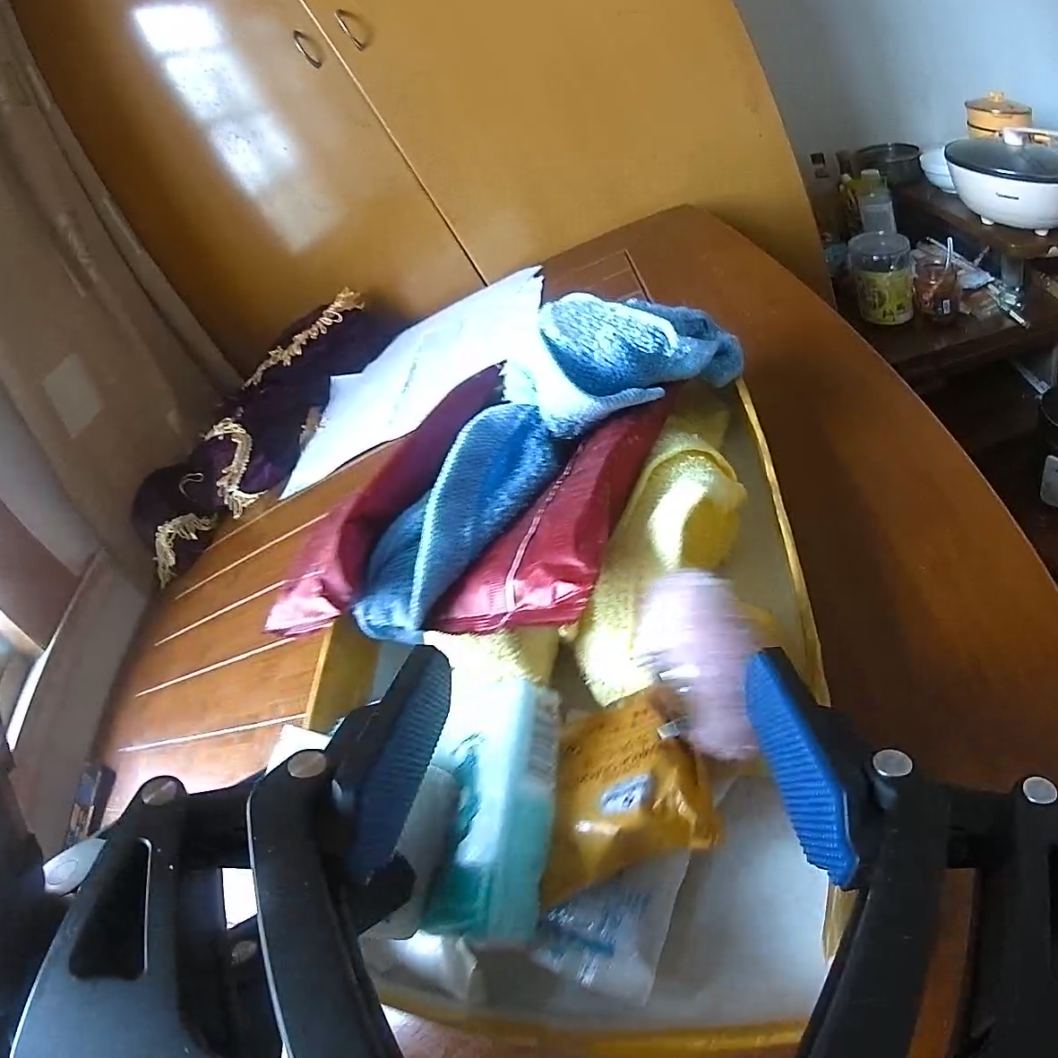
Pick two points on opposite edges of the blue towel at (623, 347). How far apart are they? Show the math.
Real size: about 9.1 cm
Edge pixels: (505, 390), (709, 317)
Apparent size = sqrt((709 - 505)^2 + (390 - 317)^2) = 217 px
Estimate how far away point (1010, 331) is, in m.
0.742
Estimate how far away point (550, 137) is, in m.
0.544
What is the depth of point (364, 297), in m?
0.668
